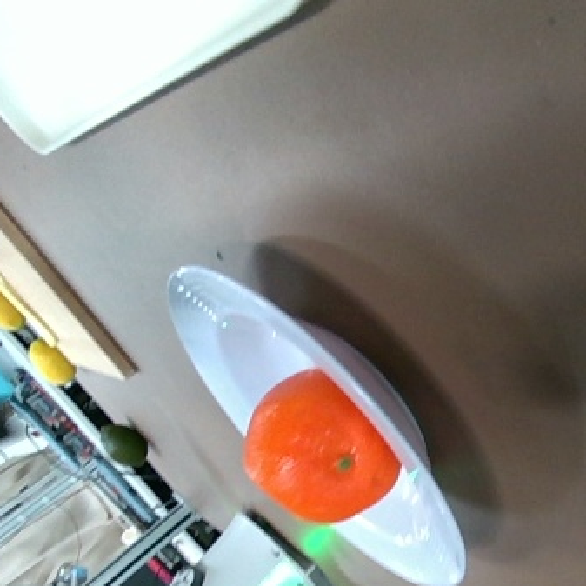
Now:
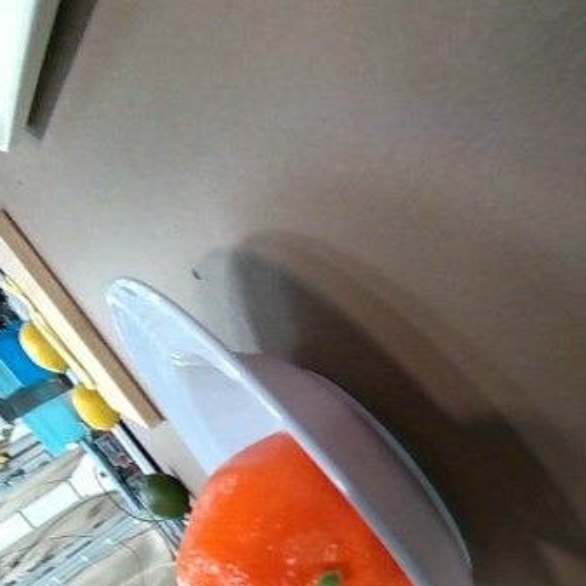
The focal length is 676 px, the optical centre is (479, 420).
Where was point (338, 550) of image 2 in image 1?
[350, 443]
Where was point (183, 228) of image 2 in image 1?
[215, 225]
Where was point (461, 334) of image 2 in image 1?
[425, 304]
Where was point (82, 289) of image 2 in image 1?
[71, 257]
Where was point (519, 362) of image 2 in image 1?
[458, 320]
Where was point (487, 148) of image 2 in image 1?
[442, 216]
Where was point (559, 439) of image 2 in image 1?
[481, 361]
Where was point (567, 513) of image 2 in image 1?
[488, 406]
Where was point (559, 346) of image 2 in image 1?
[479, 311]
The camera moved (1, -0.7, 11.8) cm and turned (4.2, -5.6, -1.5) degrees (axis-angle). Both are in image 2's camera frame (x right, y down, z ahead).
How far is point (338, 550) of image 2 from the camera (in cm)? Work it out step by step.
In image 1: (350, 443)
Lens distortion: small
Without the rotation = (350, 443) rotated by (-4.2, 5.6, 1.5) degrees = (416, 490)
Parallax in x = 416 - 338 = 78 px
Pixels from centre = 416 - 479 = -63 px
Depth = (focal length * move right - pixels from centre * move ahead) / parallax = (676 * 1 - (-63) * 11.8) / 78 = (676 - (-743.4)) / 78 = 1419.4 / 78 = 18.2 cm
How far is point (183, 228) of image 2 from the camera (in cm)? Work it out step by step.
In image 1: (215, 225)
Lens distortion: small
Without the rotation = (215, 225) rotated by (-4.2, 5.6, 1.5) degrees = (297, 277)
Parallax in x = 297 - 183 = 114 px
Pixels from centre = 297 - 479 = -182 px
Depth = (focal length * move right - pixels from centre * move ahead) / parallax = (676 * 1 - (-182) * 11.8) / 114 = (676 - (-2147.6)) / 114 = 2823.6 / 114 = 24.8 cm
